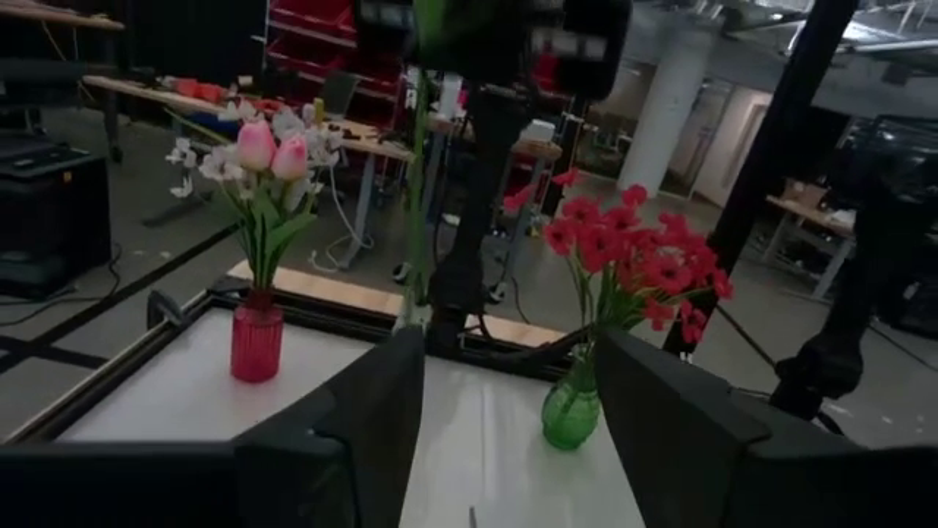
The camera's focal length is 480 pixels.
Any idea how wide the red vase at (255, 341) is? 5.8 cm
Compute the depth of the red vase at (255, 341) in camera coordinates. 58.7 cm
